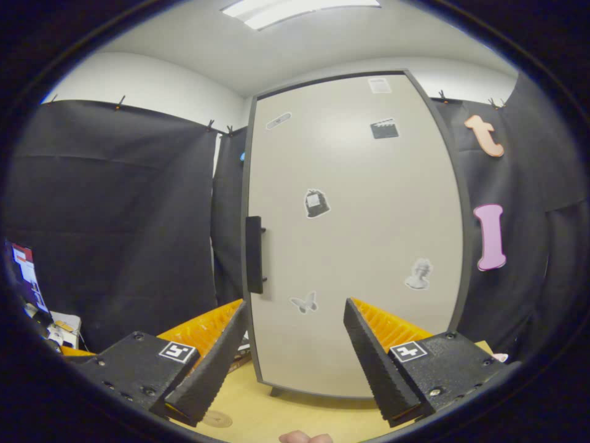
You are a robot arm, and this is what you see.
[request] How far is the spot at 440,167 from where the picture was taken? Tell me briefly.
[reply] 22.1 cm.
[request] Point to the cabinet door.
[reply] 359,245
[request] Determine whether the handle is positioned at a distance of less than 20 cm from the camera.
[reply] no
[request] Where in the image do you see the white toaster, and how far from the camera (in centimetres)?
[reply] I don't see the white toaster anywhere in the frame.
